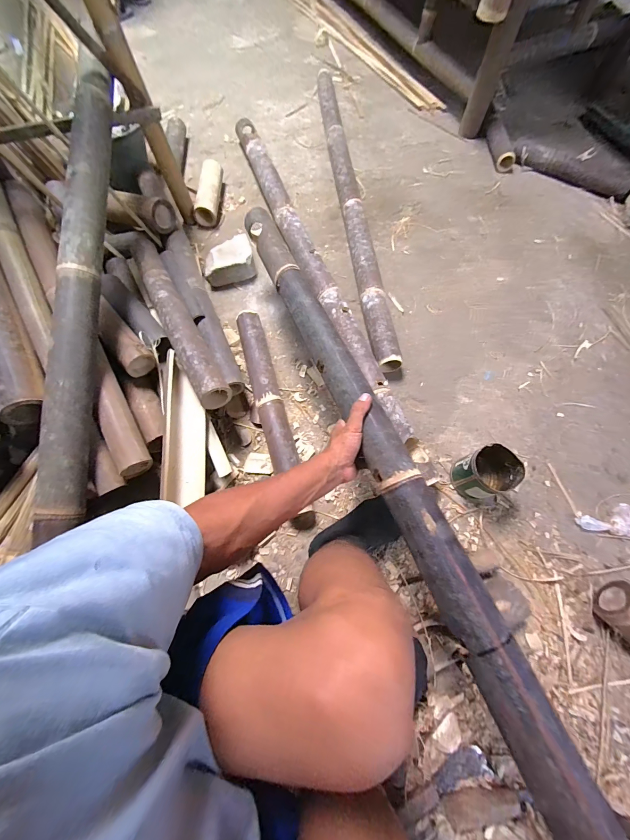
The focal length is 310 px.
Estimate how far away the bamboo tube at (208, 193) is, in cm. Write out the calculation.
Opposite edges: (213, 159), (205, 229)
Physical size ≈ 23.7 cm
Size in pixels = √((213 - 205)² + (229 - 159)²) = 70 px
Depth = focal length × physical size / size in pixels = 310 × 23.7 / 70 = 105.0 cm
